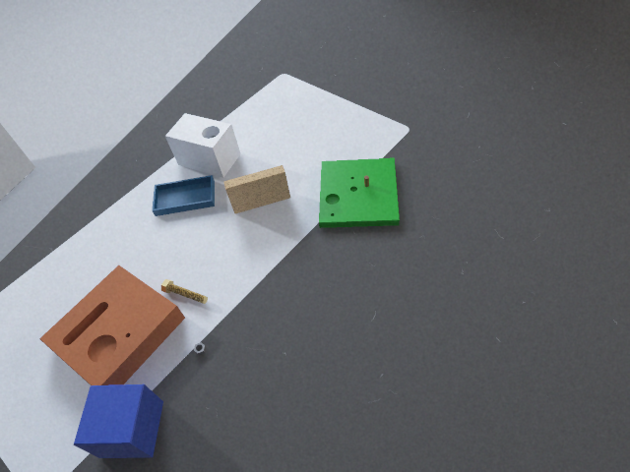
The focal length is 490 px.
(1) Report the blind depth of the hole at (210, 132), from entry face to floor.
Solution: 0.6 inches
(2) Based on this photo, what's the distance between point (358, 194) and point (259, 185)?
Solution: 4.3 inches
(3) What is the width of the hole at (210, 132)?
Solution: 0.8 inches
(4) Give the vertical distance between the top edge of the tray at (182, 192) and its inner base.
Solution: 0.3 inches
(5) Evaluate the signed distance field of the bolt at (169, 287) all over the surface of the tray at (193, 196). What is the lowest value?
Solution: 3.8 inches
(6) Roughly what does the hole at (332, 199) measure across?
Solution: 0.6 inches
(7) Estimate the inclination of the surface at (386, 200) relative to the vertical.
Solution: 90°
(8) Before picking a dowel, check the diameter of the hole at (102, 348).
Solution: 1.0 inches
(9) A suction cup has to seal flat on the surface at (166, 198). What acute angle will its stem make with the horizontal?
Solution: 90°
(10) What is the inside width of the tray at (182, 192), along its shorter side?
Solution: 1.5 inches
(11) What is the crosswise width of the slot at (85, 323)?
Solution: 0.4 inches
